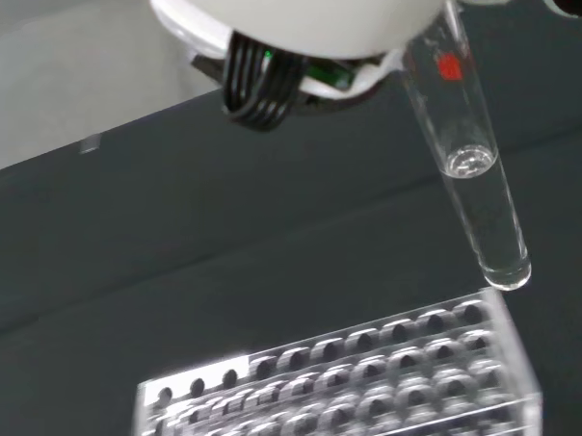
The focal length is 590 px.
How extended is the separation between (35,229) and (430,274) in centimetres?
48.7

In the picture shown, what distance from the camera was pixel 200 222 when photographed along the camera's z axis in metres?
0.637

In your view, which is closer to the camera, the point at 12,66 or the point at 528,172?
the point at 528,172

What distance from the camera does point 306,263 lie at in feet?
1.803

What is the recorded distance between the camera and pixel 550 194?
0.521 m

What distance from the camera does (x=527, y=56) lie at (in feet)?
2.191

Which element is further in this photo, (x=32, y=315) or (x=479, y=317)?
(x=32, y=315)

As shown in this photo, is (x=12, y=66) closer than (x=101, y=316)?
No

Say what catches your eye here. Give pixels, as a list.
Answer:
- test tube (468, 161)

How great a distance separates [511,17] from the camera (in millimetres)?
732

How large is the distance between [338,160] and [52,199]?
37.9cm

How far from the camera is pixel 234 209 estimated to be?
637 mm

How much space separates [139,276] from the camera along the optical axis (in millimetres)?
607

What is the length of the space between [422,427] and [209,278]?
10.72 inches

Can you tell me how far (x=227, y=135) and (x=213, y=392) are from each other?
0.408m

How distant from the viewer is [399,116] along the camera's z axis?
66.3 centimetres

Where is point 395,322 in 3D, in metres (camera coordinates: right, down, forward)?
(0.070, 0.071, 0.395)

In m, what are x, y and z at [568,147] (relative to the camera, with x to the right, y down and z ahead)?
(0.258, -0.065, 0.553)
